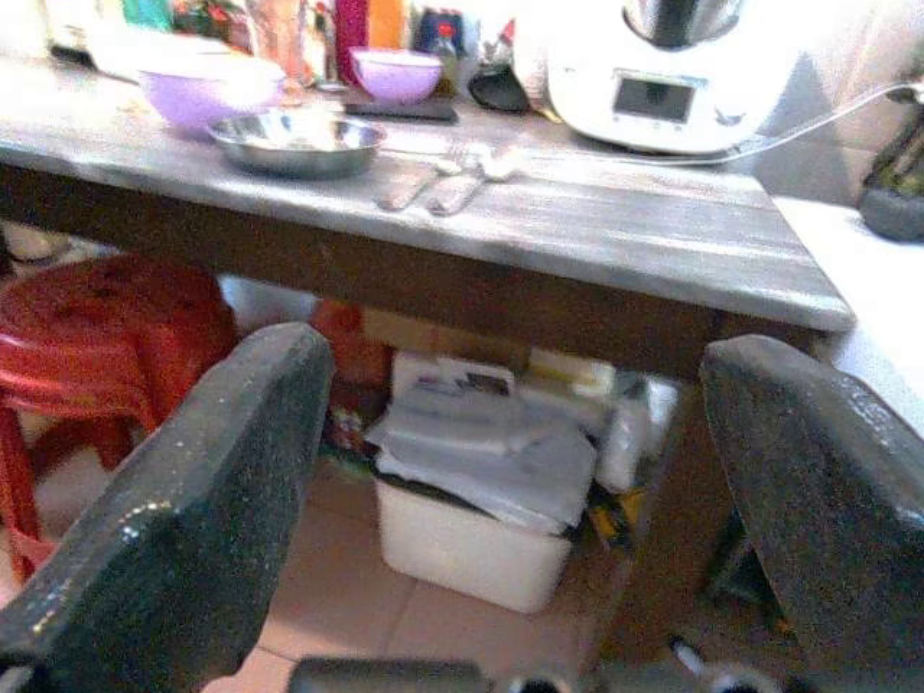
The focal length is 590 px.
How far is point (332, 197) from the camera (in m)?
0.460
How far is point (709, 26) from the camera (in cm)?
72.2
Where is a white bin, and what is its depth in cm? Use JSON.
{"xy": [469, 543], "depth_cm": 91.0}
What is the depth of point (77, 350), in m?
0.732
